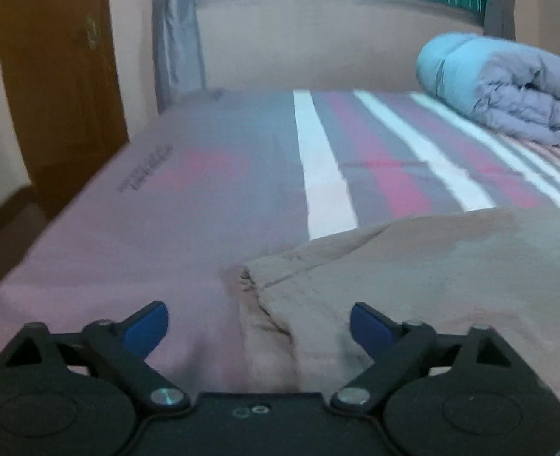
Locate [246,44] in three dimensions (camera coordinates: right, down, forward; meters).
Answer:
(-0.144, -0.842, 1.267)

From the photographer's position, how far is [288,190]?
37.6cm

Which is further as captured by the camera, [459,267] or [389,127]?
[389,127]

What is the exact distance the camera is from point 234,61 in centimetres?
130.6

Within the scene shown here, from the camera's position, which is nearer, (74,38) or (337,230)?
(337,230)

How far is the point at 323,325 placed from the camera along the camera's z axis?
8.01 inches

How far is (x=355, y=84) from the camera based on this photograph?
1.389 metres

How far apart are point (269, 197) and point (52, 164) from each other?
1.735 m

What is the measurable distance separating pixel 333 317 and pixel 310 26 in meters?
1.435

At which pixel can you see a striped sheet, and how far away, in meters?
[324, 163], 0.443 meters

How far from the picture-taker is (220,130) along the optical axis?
58.7cm

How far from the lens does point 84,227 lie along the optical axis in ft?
1.025

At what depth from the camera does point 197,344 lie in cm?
19.7

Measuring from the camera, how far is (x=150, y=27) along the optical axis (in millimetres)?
1162

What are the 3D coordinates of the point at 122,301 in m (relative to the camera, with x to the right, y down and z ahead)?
(-0.125, 0.059, 0.226)

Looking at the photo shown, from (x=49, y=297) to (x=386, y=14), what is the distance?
65.21 inches

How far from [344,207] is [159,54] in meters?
1.221

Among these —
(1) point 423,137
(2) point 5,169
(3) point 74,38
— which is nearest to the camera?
(1) point 423,137
